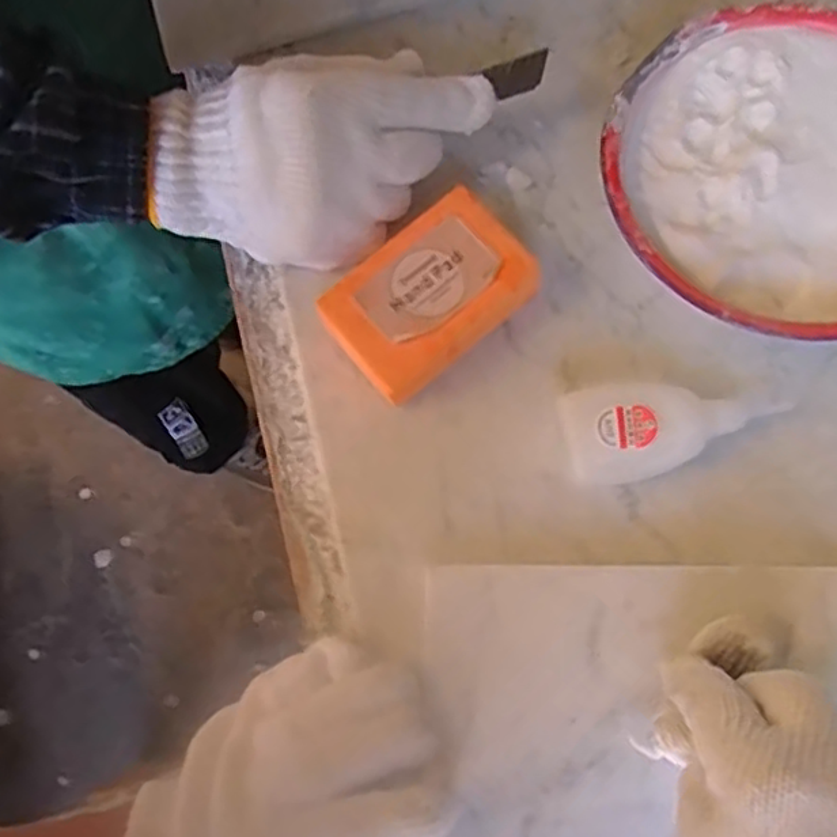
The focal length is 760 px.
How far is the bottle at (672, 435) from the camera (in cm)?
35.3
